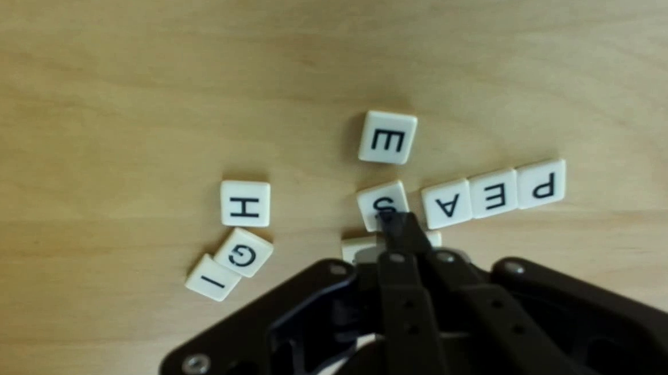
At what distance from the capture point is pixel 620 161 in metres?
0.17

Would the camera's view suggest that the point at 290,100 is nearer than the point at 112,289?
Yes

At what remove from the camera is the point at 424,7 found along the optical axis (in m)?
0.14

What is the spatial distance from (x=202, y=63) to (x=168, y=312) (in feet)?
0.39

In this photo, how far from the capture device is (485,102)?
0.511ft

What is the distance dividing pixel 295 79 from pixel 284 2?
25 mm

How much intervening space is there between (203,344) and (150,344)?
0.439ft

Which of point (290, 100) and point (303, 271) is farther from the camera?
point (290, 100)

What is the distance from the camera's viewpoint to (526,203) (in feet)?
0.57

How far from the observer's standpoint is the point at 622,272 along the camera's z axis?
0.20 metres

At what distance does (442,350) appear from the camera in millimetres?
83

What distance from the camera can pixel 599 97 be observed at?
6.26 inches

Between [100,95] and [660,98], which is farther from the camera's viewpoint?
[660,98]

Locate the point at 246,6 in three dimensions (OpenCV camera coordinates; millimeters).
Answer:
(-28, -57, 132)

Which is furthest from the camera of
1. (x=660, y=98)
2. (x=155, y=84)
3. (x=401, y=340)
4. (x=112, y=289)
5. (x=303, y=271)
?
(x=112, y=289)

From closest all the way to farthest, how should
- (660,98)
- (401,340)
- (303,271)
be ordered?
(401,340)
(303,271)
(660,98)

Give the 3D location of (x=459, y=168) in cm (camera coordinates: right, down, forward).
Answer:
(4.9, -0.8, 16.8)

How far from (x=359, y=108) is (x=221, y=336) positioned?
0.09 metres

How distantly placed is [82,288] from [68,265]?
0.01m

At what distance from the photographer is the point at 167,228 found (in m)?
0.17

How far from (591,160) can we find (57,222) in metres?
0.21

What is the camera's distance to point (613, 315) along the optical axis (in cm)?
10.1

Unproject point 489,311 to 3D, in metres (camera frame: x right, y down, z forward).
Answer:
(0.035, 0.028, 0.096)
